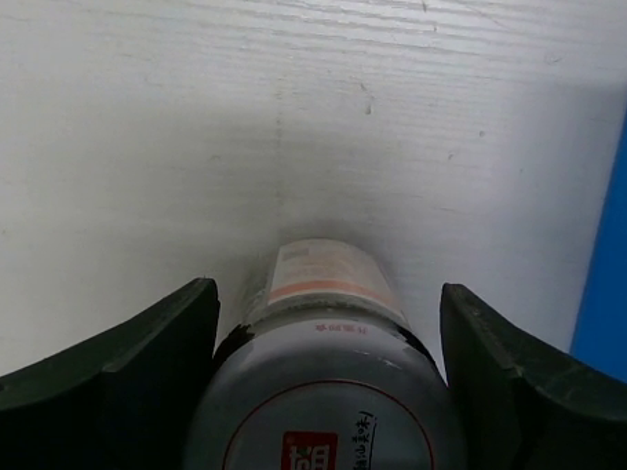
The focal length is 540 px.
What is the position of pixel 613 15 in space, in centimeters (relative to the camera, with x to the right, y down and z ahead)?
(10.8, -7.9, 18.6)

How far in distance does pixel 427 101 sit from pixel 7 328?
0.184 metres

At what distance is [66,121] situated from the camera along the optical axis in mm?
197

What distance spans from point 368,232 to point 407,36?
0.238ft

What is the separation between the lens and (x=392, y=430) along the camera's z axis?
3.95 inches

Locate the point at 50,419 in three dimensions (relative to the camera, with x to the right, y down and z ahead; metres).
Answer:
(-0.033, 0.023, 0.069)

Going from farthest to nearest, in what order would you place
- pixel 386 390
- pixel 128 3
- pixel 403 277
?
pixel 403 277, pixel 128 3, pixel 386 390

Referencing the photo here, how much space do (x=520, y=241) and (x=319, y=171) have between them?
8.4cm

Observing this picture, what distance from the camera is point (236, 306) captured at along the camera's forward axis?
216 millimetres

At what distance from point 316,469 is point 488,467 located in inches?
1.24

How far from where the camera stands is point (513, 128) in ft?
0.646

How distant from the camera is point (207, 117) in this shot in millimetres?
196

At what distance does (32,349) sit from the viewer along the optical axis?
22.1cm

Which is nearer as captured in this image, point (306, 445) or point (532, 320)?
point (306, 445)

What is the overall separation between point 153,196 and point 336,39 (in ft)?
0.288

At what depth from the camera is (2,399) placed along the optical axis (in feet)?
0.232

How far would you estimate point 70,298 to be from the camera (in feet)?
0.706

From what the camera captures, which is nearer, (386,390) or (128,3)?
(386,390)

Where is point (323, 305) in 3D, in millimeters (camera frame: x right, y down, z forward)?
(2, 15, 116)

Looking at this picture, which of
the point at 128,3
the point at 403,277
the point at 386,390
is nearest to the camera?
the point at 386,390

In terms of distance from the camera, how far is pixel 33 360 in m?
0.223

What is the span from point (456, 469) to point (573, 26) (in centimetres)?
16.0
